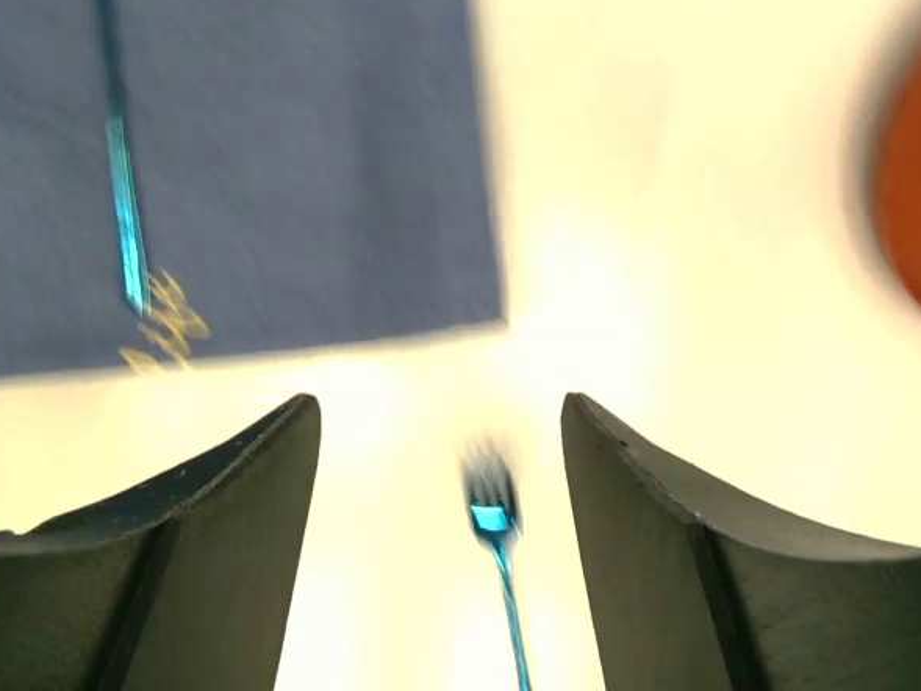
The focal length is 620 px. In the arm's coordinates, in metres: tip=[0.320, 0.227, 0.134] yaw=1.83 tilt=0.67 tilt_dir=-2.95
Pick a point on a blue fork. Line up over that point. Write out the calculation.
Blue fork: at (491, 496)
Going straight down, the gripper lands at: (430, 314)
Offset right in the image ≈ 0.030 m
Offset up in the image ≈ -0.091 m
Image right, in the arm's axes = (cos(yaw), sin(yaw)) = (cos(1.83), sin(1.83)) = (-0.256, 0.967)
Image up, in the arm's axes = (-sin(yaw), cos(yaw)) = (-0.967, -0.256)
Move = offset right * image right + offset up * image up = 0.030 * (-0.256, 0.967) + (-0.091) * (-0.967, -0.256) = (0.080, 0.052) m
Goal = tip + move = (0.320, 0.227) + (0.080, 0.052) = (0.400, 0.279) m
Distance to move = sqrt(0.080^2 + 0.052^2) = 0.095 m
Lined up before the move (within 0.02 m)? 0.095 >= 0.02, so no
